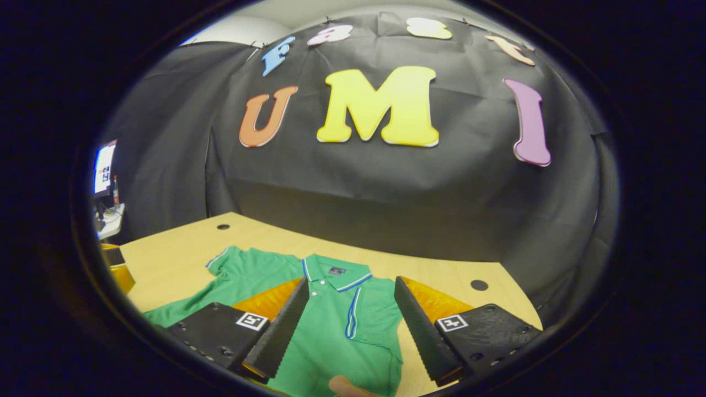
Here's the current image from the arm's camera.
- Give me the direct distance from the spot at pixel x=303, y=266 to the spot at pixel x=475, y=103.
A. 120.3 cm
B. 67.4 cm
- B
- How far back from the lens is the spot at pixel x=330, y=98?
A. 90.7 cm
B. 47.9 cm
- B
- what is distance of the collar at x=336, y=274 to the camera
A. 20.2 cm
B. 5.9 cm
C. 10.9 cm
D. 37.4 cm
- D
- Depth to the spot at pixel x=475, y=103, please.
A. 32.5 cm
B. 50.8 cm
C. 20.8 cm
D. 79.4 cm
- A
